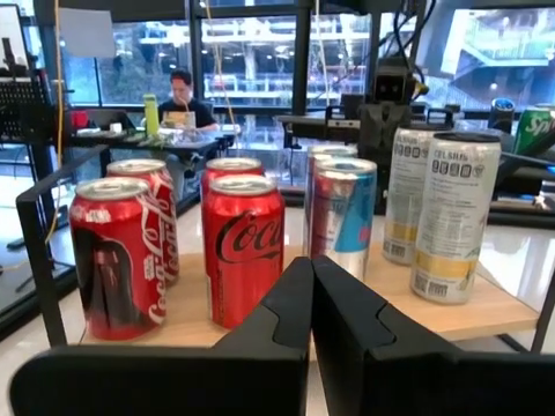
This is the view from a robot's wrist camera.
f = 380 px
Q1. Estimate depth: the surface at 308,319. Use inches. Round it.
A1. 3 inches.

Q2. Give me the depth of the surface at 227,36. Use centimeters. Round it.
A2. 335 centimeters.

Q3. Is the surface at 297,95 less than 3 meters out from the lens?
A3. Yes.

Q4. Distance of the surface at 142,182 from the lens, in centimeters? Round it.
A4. 30 centimeters.

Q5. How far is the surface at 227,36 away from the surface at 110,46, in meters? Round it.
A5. 1.02 meters.

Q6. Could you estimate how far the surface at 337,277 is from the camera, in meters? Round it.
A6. 0.09 meters.

